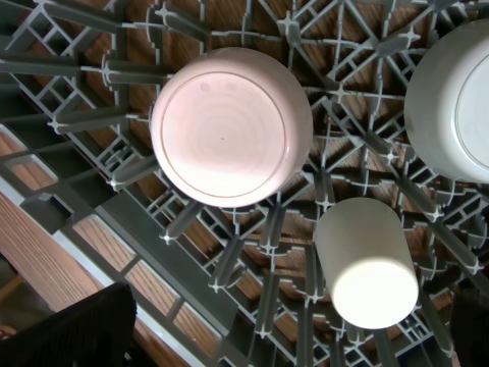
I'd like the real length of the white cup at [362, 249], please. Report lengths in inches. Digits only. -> 3.9
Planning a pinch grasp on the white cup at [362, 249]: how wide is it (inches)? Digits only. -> 2.4
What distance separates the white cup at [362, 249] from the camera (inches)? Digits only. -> 8.5
